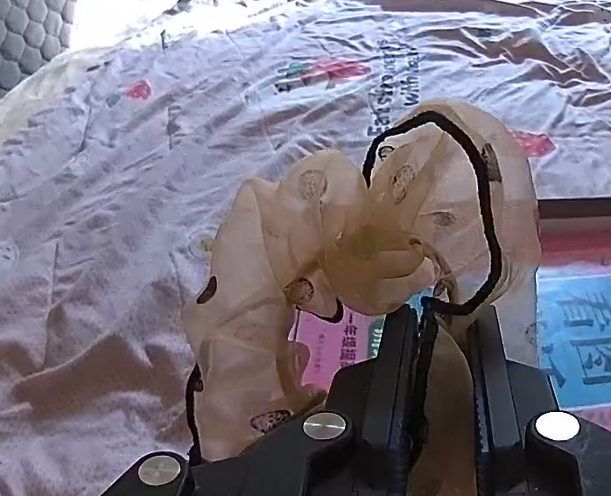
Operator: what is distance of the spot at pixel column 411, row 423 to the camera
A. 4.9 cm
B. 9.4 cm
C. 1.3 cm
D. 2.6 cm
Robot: B. 9.4 cm
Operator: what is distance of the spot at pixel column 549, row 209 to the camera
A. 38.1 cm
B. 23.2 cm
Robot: A. 38.1 cm
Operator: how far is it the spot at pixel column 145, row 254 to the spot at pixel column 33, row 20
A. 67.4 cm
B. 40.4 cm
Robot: A. 67.4 cm
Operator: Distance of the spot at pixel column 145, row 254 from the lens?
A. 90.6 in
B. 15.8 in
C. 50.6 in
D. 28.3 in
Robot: B. 15.8 in
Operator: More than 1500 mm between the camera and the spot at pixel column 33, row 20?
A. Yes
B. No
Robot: B. No
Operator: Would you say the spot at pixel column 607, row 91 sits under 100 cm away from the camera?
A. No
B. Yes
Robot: B. Yes
